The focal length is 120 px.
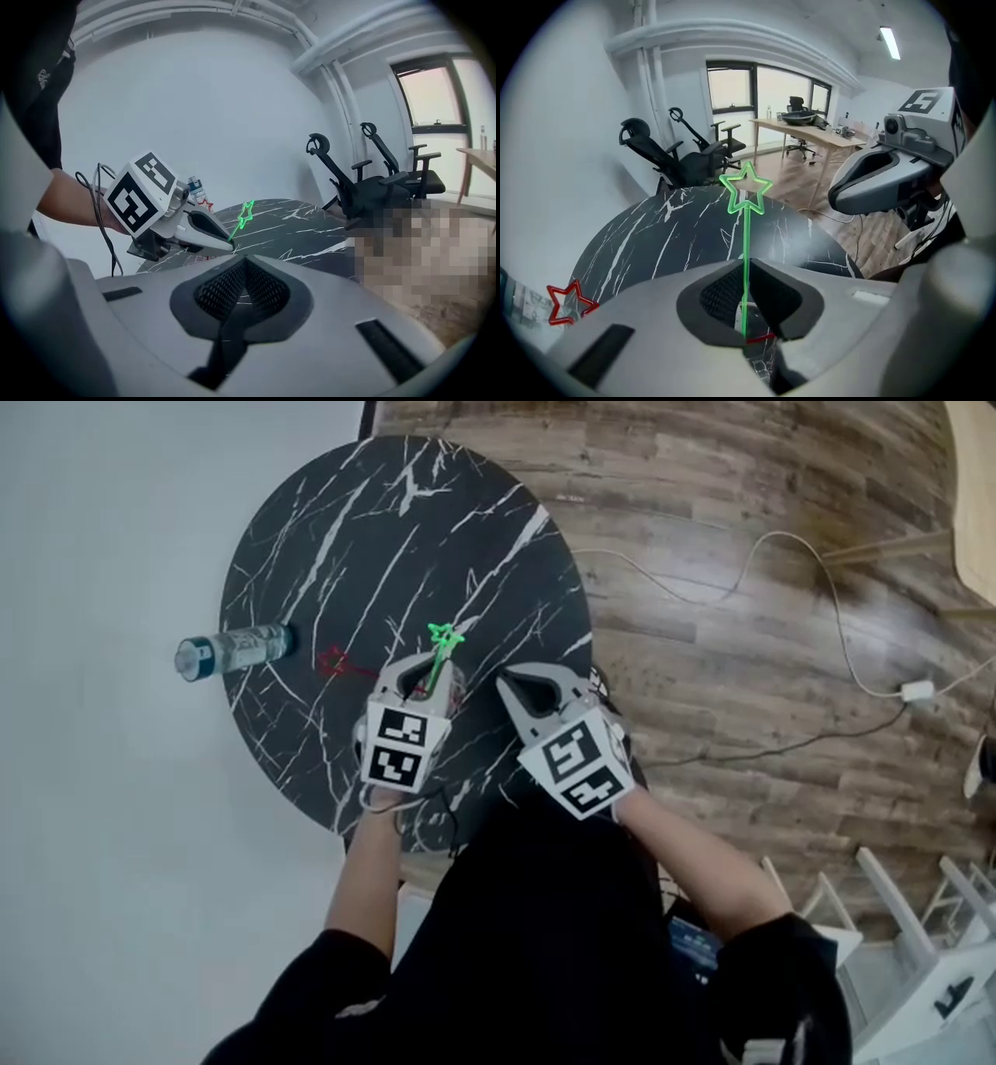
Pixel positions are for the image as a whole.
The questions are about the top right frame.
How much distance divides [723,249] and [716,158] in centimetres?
110.8

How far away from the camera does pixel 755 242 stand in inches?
8.96

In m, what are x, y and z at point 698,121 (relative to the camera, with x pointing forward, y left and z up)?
(1.521, 0.744, 1.214)

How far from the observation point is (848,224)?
41.61 inches

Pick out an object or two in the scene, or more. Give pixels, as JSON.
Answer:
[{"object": "star stick", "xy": [747, 233]}]

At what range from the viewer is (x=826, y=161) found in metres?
0.850

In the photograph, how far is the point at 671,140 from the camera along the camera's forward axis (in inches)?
53.83

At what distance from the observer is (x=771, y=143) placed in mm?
2563

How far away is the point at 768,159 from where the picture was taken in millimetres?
2172

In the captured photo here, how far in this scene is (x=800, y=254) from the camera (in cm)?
20.3

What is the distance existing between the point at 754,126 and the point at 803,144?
113.1cm

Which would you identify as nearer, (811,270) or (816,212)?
(811,270)

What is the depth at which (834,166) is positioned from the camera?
197.0cm

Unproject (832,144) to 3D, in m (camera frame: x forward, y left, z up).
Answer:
(0.701, -0.635, 0.411)

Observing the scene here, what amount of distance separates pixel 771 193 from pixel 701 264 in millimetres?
1372

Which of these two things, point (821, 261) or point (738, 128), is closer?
point (821, 261)

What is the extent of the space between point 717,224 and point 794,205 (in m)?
1.218

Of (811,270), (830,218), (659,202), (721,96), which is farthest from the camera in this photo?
(721,96)
